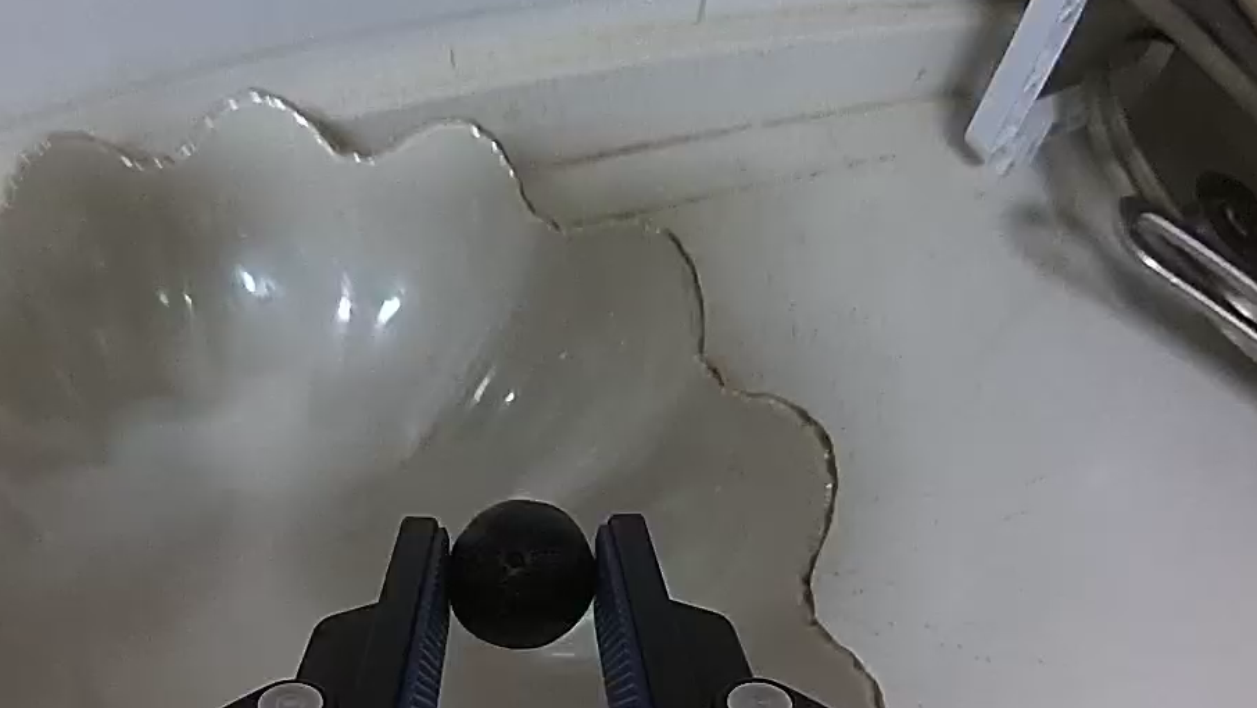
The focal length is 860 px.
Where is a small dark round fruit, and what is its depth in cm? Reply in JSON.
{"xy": [519, 575], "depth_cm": 11.4}
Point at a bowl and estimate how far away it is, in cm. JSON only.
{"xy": [232, 260], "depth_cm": 23.8}
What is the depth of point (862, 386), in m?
0.27
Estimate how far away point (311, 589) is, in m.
0.21
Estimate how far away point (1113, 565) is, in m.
0.23
